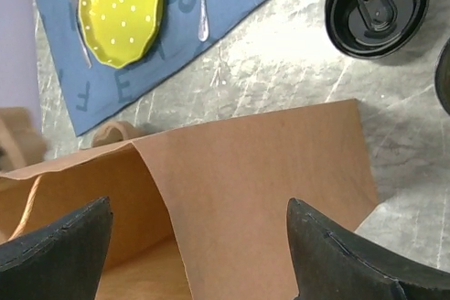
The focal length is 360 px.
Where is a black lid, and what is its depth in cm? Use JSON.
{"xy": [377, 2], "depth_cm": 33.6}
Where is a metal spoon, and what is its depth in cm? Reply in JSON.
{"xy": [204, 22], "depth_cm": 48.9}
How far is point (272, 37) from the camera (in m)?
0.434
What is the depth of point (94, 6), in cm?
61.4
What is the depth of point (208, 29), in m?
0.485
